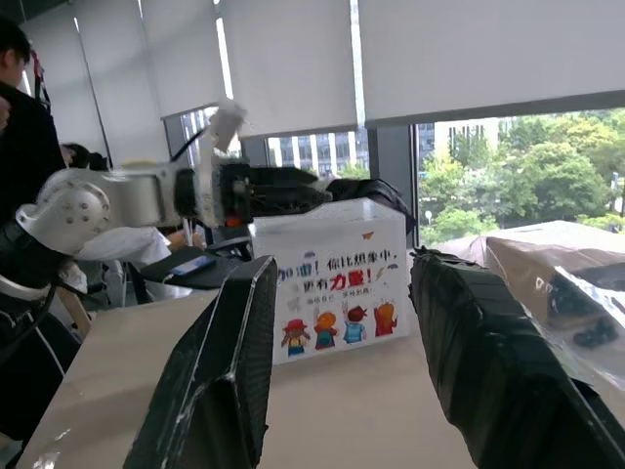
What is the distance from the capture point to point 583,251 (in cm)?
38.6

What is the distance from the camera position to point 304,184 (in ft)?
1.228

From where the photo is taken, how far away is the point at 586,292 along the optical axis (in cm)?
33.3

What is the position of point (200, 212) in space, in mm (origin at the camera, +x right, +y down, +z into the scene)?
(-93, -18, 351)

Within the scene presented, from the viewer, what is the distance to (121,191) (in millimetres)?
332

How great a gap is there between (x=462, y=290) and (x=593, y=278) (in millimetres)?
368

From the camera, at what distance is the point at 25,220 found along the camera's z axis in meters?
0.317

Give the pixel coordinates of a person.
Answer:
(20,128)

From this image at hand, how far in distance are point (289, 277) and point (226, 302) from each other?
27.7 centimetres

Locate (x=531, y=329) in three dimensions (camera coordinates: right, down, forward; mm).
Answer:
(38, 16, 63)

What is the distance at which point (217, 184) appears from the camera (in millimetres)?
340

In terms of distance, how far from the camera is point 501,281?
7.5 centimetres

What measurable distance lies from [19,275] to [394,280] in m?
0.333

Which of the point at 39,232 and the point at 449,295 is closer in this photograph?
the point at 449,295

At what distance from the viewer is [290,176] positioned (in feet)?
1.211

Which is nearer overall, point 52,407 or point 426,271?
point 426,271

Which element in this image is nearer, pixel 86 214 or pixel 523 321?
pixel 523 321
